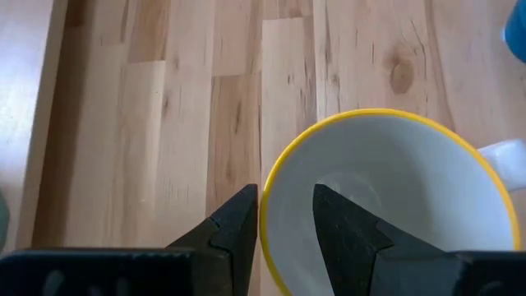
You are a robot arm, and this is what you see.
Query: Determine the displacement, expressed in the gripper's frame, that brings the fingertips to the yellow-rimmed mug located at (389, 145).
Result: Right 4.1 centimetres / up 2.1 centimetres / forward 0.6 centimetres
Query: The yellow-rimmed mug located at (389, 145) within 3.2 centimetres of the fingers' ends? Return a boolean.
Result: False
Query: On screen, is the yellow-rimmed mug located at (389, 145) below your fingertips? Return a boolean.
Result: False
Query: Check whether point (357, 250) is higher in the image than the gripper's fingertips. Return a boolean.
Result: False
